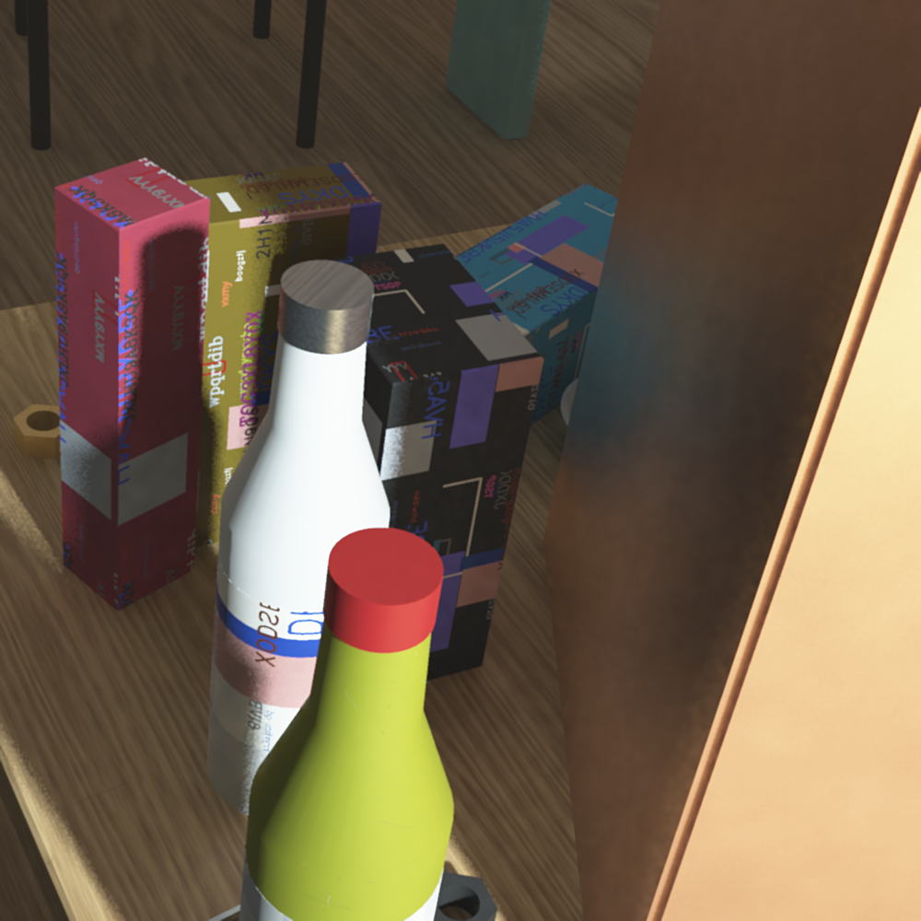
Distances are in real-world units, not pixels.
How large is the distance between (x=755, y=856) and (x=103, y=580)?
33.6 centimetres

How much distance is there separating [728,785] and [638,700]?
0.086m

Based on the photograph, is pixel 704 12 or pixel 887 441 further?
pixel 704 12

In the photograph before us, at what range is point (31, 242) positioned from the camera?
2.067 metres

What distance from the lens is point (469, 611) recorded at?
68.6 cm

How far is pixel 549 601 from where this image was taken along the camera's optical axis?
75.5cm

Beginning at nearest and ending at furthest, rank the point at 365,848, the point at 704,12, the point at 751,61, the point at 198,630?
1. the point at 365,848
2. the point at 751,61
3. the point at 704,12
4. the point at 198,630

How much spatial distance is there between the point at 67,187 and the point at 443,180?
1.768 m

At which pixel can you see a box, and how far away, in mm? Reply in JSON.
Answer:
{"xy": [130, 375], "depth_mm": 637}

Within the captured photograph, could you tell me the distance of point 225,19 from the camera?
8.828ft

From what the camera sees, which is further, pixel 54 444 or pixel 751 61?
pixel 54 444

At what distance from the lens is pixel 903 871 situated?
50.1 centimetres

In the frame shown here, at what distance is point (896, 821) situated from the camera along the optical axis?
1.593 feet

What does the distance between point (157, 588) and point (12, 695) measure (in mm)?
86

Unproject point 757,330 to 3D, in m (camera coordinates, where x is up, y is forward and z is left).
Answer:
(0.037, 0.451, -0.084)

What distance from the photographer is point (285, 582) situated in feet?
1.820

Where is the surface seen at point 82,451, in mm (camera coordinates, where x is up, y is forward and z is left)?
(4, 676, 160)

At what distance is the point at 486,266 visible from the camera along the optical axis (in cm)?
85.0
